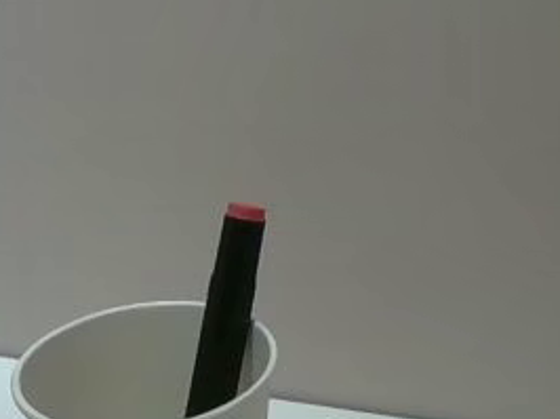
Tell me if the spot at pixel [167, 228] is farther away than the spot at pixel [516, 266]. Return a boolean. True
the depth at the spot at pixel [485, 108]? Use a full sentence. Looking through the camera, the spot at pixel [485, 108] is about 0.380m away.
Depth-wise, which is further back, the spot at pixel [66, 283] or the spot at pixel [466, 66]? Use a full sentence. Of the spot at pixel [66, 283] and the spot at pixel [466, 66], the more remote from the camera is the spot at pixel [66, 283].
